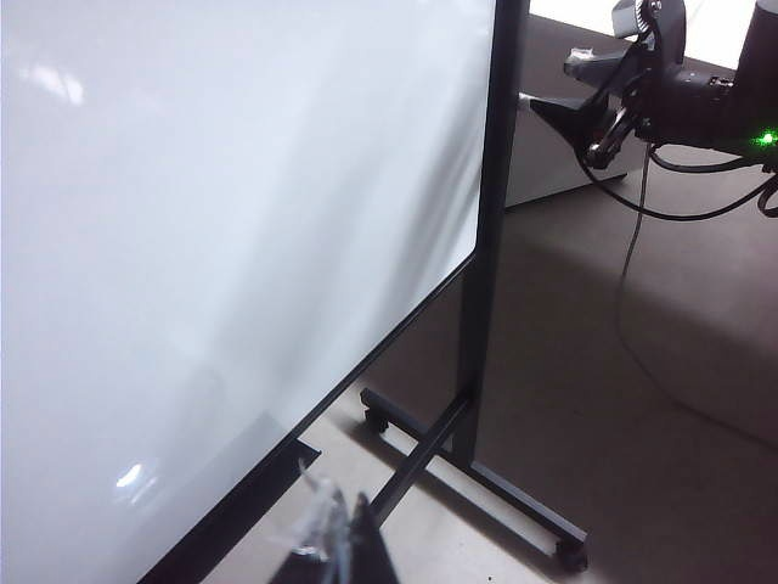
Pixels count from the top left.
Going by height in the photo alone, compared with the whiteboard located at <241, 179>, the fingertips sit lower.
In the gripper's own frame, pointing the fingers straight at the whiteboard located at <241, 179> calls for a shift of 90 mm left and 24 mm down.
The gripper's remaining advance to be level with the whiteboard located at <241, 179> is 264 mm.
